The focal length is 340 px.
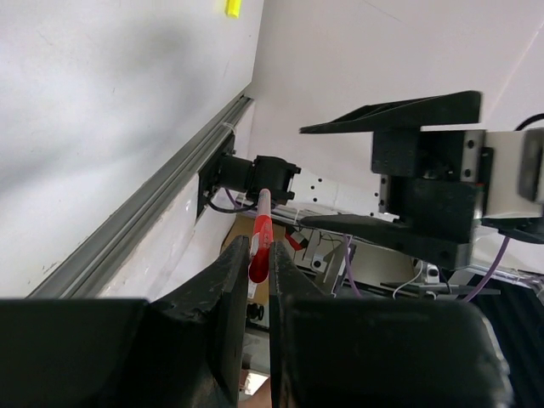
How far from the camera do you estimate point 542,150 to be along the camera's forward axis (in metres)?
0.184

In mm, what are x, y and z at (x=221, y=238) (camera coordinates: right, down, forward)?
(-139, 86, 919)

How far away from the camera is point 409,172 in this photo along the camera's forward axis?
0.264 metres

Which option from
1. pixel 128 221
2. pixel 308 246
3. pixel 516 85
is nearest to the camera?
pixel 128 221

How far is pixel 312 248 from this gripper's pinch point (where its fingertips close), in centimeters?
95.9

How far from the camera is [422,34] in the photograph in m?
0.697

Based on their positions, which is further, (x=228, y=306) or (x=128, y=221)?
(x=128, y=221)

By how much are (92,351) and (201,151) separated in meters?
0.543

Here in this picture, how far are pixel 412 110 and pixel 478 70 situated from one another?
62.8cm

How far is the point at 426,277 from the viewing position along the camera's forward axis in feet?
2.874

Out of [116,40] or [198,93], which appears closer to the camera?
[116,40]

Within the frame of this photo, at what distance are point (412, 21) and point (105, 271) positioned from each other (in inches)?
28.95

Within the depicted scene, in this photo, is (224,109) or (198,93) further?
(224,109)

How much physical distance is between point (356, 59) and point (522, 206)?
637mm

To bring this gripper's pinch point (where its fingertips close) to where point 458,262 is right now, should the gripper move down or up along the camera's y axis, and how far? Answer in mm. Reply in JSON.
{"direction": "down", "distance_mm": 21}

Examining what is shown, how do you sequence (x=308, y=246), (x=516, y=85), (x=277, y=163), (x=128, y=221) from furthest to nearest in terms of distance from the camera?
(x=308, y=246) → (x=516, y=85) → (x=277, y=163) → (x=128, y=221)

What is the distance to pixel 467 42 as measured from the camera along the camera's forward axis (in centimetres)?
68.6

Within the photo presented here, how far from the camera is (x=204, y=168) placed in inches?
21.64

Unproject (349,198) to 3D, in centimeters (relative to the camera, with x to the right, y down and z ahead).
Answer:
(13.4, -1.5, 57.8)

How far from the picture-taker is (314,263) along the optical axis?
1107 mm

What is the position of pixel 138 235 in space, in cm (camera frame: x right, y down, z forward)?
(-15.3, 3.3, 37.9)

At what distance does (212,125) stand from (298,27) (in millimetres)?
339

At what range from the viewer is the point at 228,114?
27.58 inches

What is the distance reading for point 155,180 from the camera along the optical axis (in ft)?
1.307

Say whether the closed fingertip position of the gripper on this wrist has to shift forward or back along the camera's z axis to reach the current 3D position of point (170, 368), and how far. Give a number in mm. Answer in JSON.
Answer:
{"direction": "back", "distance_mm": 112}

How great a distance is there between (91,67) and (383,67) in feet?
2.218

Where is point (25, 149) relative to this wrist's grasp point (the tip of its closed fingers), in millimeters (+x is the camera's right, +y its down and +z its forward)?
(-135, -50, 40)
